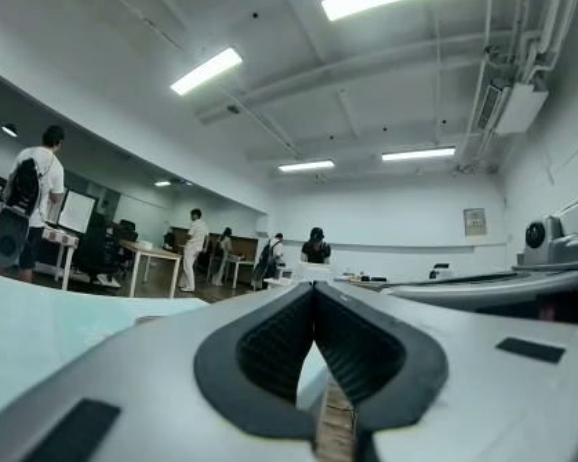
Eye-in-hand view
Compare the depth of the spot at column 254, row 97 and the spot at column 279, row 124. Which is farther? spot at column 279, row 124
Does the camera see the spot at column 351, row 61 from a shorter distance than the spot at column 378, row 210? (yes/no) yes
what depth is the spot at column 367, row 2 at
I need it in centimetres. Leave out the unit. 85
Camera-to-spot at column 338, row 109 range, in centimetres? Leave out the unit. 296
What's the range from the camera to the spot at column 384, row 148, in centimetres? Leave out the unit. 337
